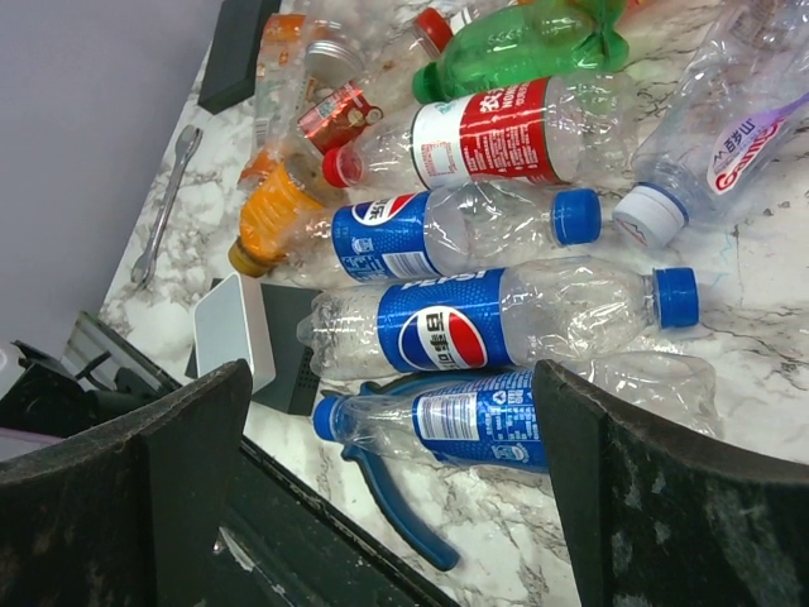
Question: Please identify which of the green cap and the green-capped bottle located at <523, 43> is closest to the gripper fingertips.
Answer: The green-capped bottle.

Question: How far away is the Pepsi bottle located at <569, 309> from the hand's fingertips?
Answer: 14.1cm.

